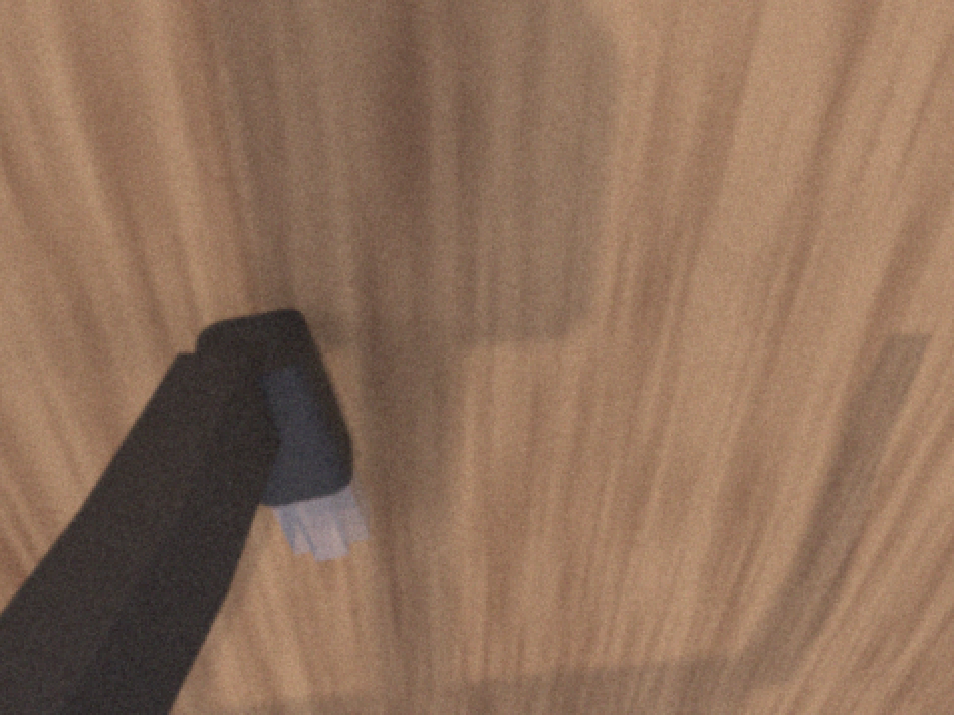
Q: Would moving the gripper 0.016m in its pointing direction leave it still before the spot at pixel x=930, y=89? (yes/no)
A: Yes
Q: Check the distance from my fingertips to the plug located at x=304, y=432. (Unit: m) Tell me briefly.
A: About 0.046m.
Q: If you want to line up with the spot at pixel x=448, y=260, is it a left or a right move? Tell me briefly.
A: Left, no doubt.
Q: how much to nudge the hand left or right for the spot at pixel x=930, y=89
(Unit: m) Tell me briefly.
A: It's 0.036m to the right.
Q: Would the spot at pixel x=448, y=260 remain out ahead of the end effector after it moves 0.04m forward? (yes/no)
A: No
